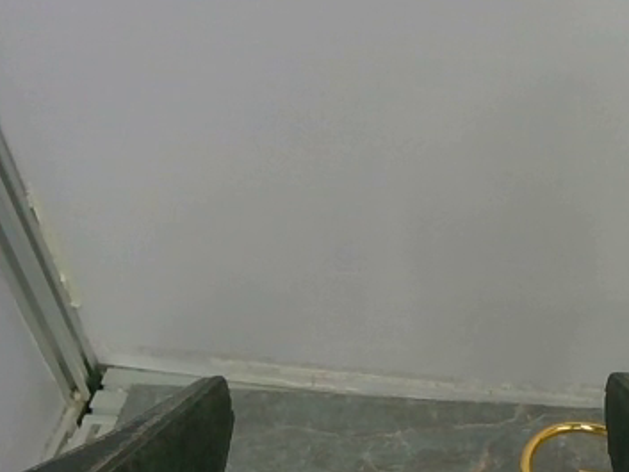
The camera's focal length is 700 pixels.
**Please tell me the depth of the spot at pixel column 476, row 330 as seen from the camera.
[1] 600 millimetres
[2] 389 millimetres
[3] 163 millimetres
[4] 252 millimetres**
[1]

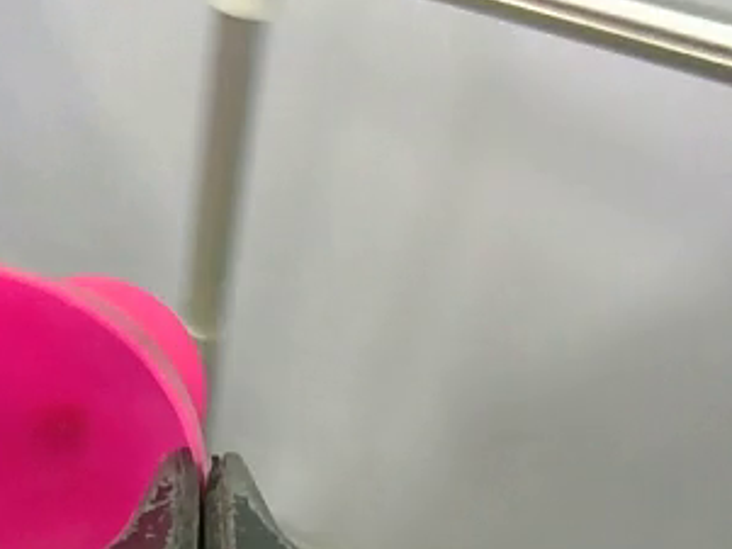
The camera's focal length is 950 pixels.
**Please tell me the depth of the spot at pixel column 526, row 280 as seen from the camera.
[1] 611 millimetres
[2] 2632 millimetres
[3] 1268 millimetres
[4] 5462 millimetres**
[1]

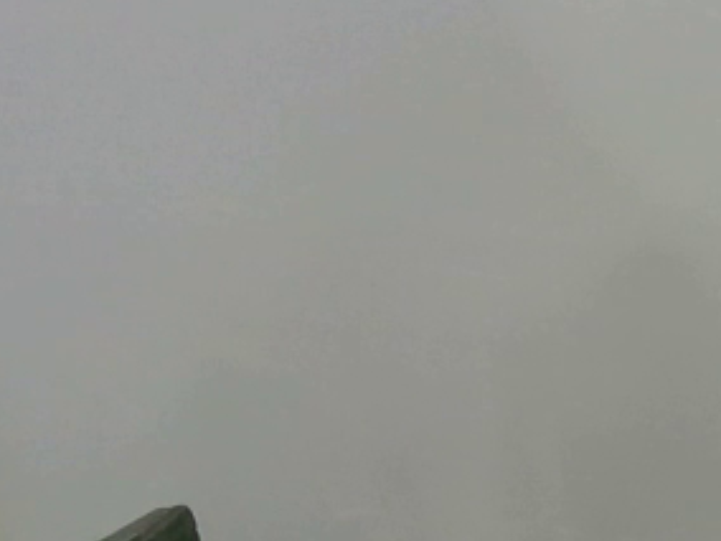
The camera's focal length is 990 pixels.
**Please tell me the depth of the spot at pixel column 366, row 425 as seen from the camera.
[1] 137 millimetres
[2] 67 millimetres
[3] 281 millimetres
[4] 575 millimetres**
[4]

